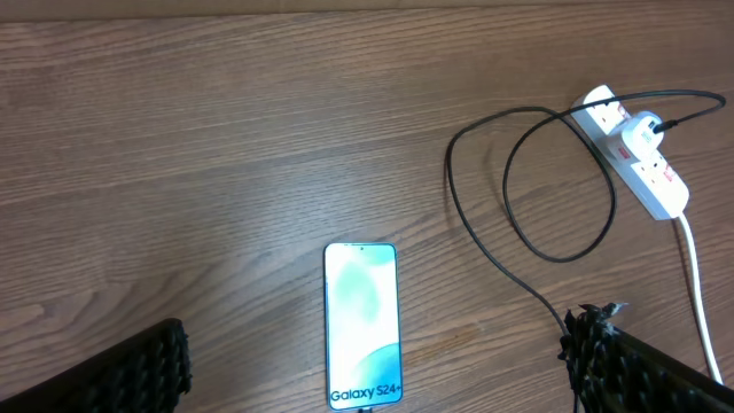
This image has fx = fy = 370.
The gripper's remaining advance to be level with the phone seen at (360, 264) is 24 centimetres.
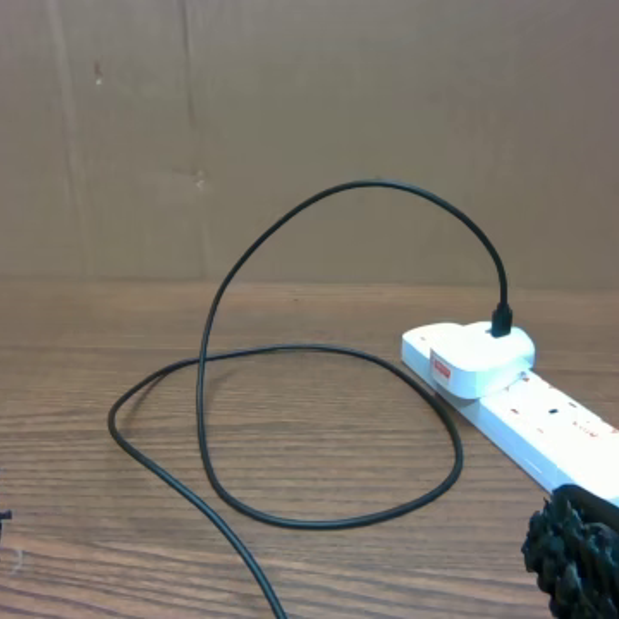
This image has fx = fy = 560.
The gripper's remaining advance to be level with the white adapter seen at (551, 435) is 21 centimetres.
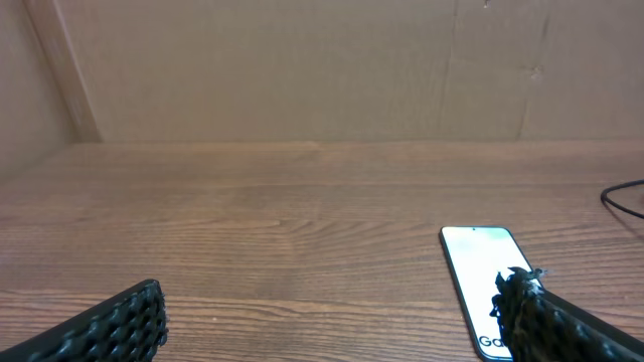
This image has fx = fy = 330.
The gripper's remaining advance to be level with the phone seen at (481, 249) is 20 centimetres.
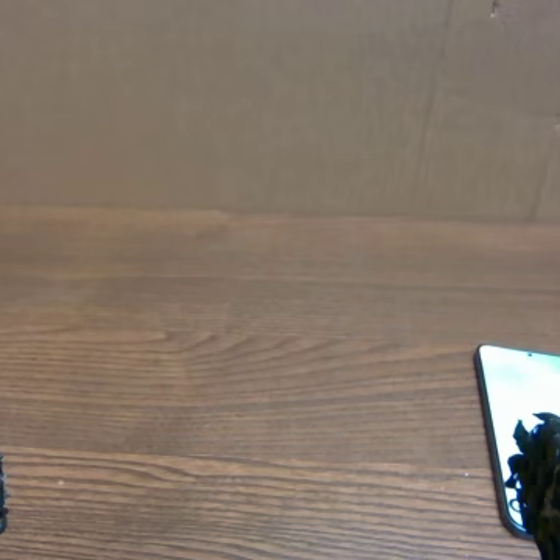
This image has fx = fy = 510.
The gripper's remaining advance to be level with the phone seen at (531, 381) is 21 centimetres.
